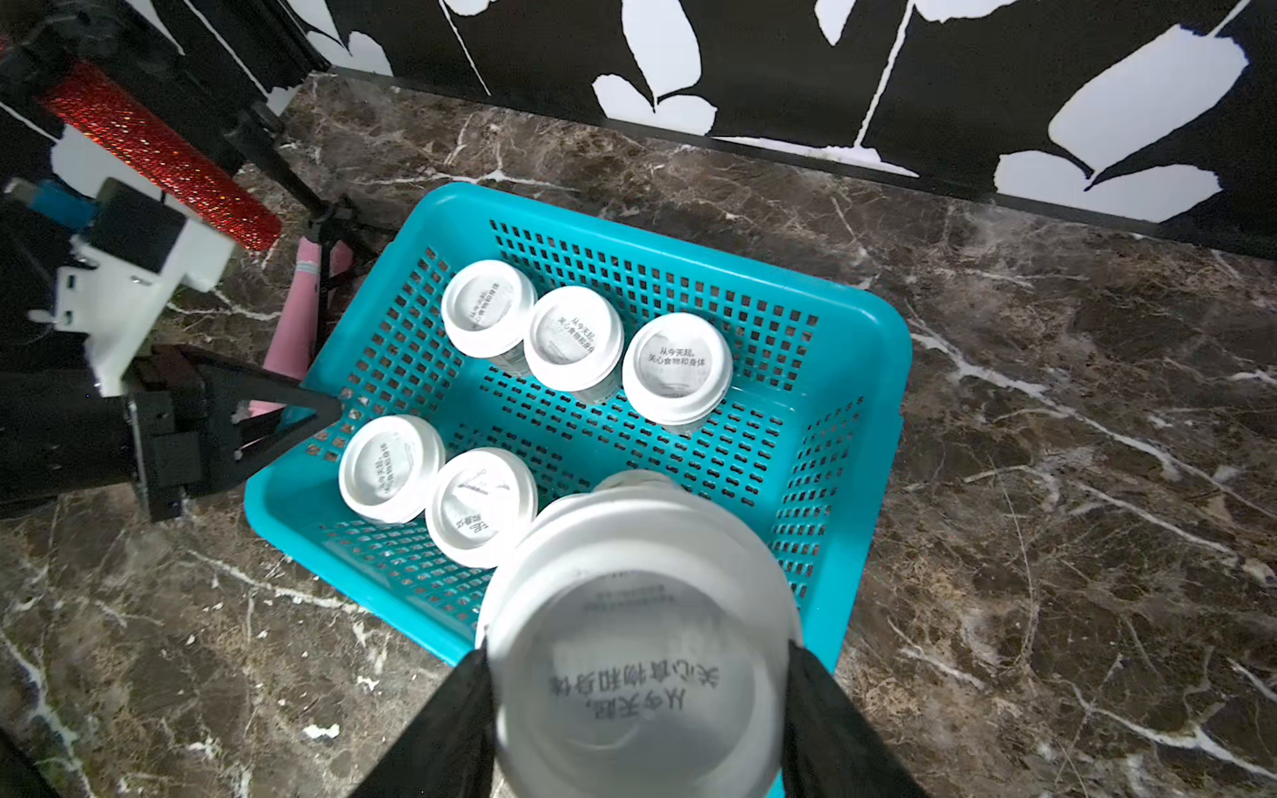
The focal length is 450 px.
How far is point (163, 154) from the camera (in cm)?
33.2
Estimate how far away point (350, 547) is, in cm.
27.6
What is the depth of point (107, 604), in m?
0.399
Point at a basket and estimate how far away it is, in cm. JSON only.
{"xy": [791, 453], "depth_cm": 33.4}
